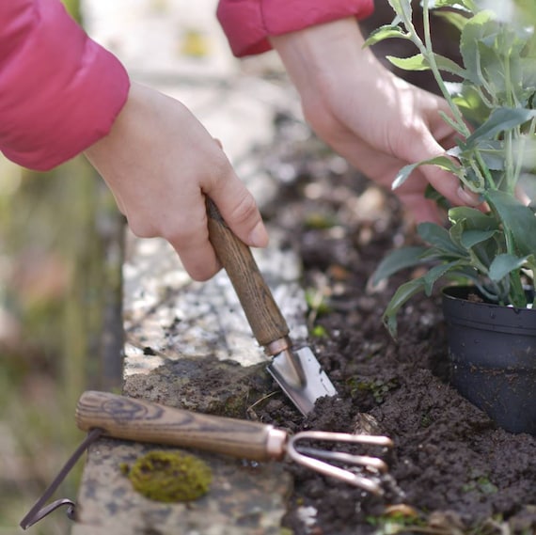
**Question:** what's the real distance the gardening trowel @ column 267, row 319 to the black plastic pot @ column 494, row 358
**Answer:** 15.4cm

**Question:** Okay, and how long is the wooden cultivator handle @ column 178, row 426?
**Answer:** 12.4cm

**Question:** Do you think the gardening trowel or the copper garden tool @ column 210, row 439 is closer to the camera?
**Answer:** The copper garden tool

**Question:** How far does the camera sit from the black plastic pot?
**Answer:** 76.6cm

